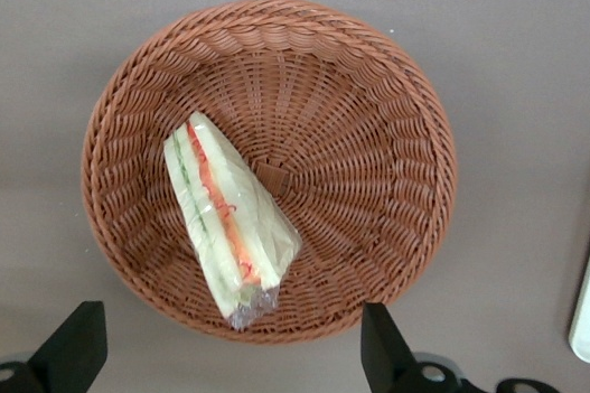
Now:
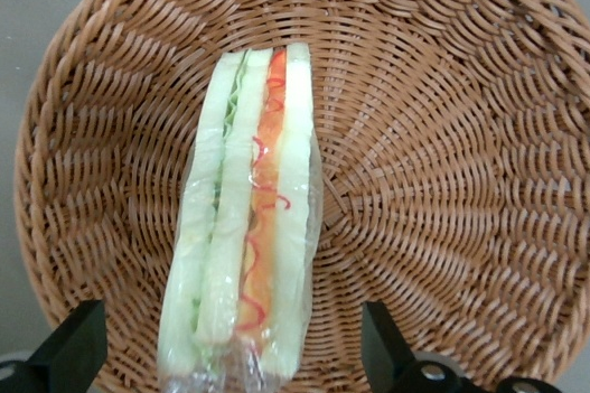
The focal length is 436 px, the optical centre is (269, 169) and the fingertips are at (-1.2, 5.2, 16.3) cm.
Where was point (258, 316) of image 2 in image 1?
[248, 269]
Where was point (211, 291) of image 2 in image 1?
[223, 270]
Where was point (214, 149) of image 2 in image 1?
[188, 201]
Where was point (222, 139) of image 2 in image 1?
[189, 193]
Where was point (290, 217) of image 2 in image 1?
[239, 213]
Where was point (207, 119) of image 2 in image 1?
[177, 186]
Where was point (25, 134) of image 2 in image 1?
[93, 223]
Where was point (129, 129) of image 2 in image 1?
[143, 185]
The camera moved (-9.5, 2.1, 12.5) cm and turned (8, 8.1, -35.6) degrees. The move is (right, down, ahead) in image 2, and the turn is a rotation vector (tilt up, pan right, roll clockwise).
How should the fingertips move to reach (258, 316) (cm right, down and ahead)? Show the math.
Match in image 1: (248, 269)
Lens distortion: small
Without the rotation = (248, 269) rotated by (-8, -8.1, 35.6) degrees = (110, 282)
Parallax in x = 110 - 258 = -148 px
Pixels from centre = 110 - 269 = -159 px
Depth = (focal length * move right - pixels from centre * move ahead) / parallax = (436 * (-9.5) - (-159) * 12.5) / (-148) = (-4142 - (-1987.5)) / (-148) = -2154.5 / (-148) = 14.6 cm
Right of the camera = (x - centre x) * depth / focal length = (258 - 269) * 14.6 / 436 = -0.4 cm
Down from the camera = (y - centre y) * depth / focal length = (316 - 169) * 14.6 / 436 = 4.9 cm
From the fingertips = (right, down, depth) - fingertips = (-0.4, 4.9, 14.6) - (-1.2, 5.2, 16.3) = (0.8, -0.3, -1.7) cm
Is that point where the fingertips would close? yes
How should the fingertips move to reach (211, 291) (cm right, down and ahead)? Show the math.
Match in image 1: (223, 270)
Lens distortion: small
Without the rotation = (223, 270) rotated by (-8, -8.1, 35.6) degrees = (86, 268)
Parallax in x = 86 - 211 = -125 px
Pixels from centre = 86 - 269 = -183 px
Depth = (focal length * move right - pixels from centre * move ahead) / parallax = (436 * (-9.5) - (-183) * 12.5) / (-125) = (-4142 - (-2287.5)) / (-125) = -1854.5 / (-125) = 14.8 cm
Right of the camera = (x - centre x) * depth / focal length = (211 - 269) * 14.8 / 436 = -2.0 cm
Down from the camera = (y - centre y) * depth / focal length = (291 - 169) * 14.8 / 436 = 4.1 cm
From the fingertips = (right, down, depth) - fingertips = (-2.0, 4.1, 14.8) - (-1.2, 5.2, 16.3) = (-0.8, -1.1, -1.5) cm
Is that point where the fingertips would close? maybe
